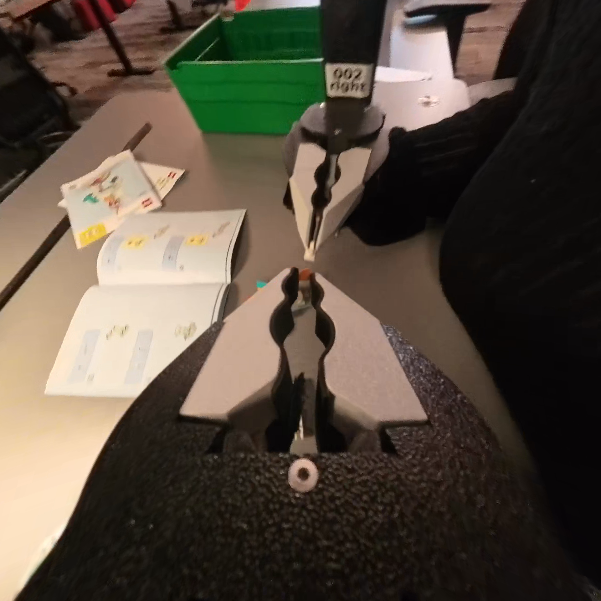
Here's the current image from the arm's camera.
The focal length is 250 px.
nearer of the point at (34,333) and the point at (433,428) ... the point at (433,428)
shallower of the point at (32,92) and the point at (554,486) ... the point at (554,486)
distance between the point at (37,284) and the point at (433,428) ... 466 millimeters
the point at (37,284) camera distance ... 330 millimeters
